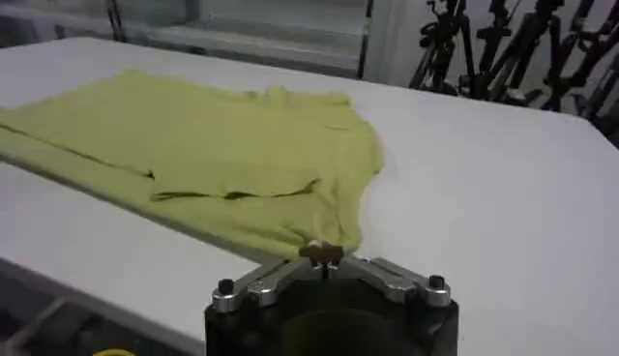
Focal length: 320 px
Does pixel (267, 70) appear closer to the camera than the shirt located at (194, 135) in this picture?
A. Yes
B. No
B. No
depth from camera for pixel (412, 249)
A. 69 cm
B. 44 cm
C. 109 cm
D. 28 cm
D. 28 cm
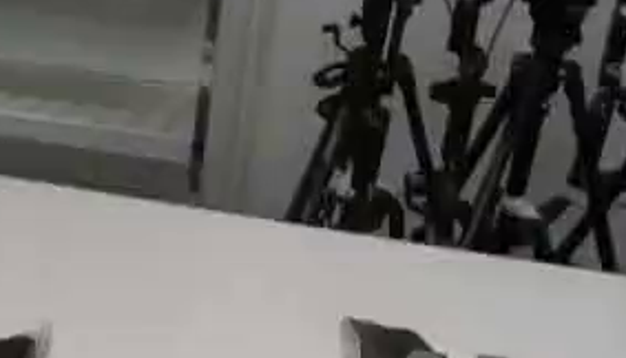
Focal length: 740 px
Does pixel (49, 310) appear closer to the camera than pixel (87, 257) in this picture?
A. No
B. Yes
B. Yes
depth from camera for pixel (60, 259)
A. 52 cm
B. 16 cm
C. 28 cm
A. 52 cm
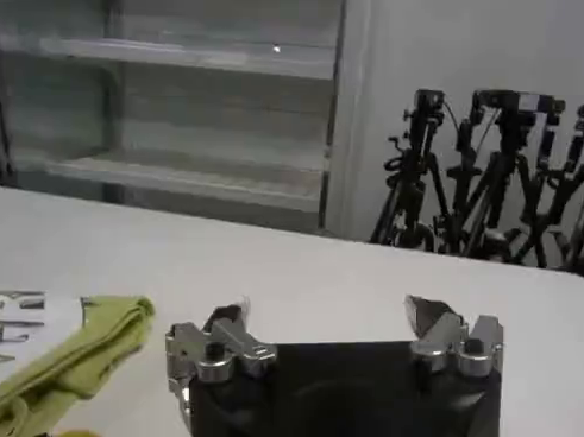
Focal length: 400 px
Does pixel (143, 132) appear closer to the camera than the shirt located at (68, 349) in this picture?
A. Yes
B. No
B. No
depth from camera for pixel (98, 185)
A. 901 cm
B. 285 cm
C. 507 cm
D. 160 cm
D. 160 cm
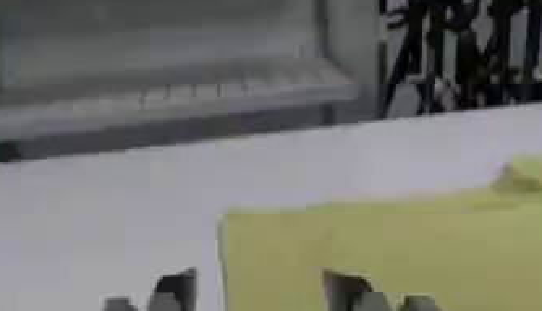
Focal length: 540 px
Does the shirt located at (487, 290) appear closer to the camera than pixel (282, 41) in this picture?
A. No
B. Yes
B. Yes
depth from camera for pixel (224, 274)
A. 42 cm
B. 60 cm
A. 42 cm
